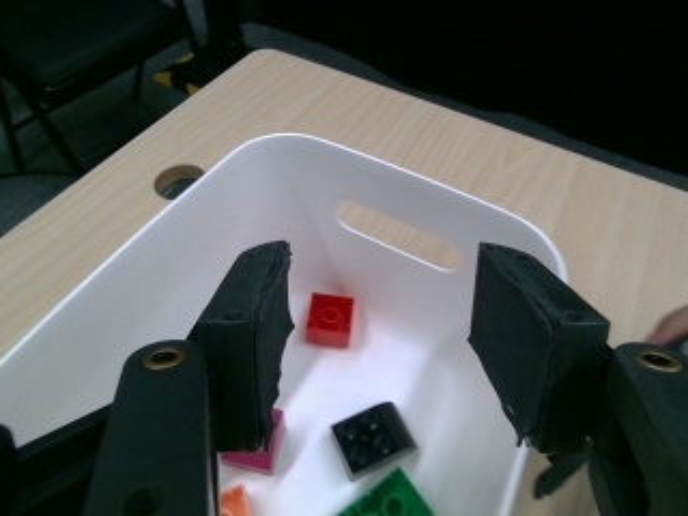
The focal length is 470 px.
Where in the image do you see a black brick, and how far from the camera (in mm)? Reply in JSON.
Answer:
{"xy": [373, 439], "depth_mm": 282}

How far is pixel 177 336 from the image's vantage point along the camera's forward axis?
27.4cm

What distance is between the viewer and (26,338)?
17.9 cm

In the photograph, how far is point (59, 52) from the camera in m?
0.960

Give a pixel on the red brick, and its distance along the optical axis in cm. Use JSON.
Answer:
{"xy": [330, 319], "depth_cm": 33.4}

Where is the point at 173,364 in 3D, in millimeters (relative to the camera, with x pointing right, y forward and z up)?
(-25, 68, -16)

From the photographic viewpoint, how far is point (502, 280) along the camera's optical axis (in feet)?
0.298

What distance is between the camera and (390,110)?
526 millimetres

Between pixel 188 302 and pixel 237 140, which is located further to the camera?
pixel 237 140

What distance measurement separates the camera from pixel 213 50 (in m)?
1.454

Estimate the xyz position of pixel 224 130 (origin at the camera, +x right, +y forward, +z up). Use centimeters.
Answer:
(-12.7, 49.5, 13.6)

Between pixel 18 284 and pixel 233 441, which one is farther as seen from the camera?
pixel 18 284

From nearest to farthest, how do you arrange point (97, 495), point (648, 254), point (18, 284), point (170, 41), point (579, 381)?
point (97, 495)
point (579, 381)
point (18, 284)
point (648, 254)
point (170, 41)

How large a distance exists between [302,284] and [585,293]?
0.765ft

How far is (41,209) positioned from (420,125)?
382 millimetres

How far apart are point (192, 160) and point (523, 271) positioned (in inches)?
16.97

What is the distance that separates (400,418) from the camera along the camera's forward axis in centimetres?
29.4

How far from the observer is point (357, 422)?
0.291 metres
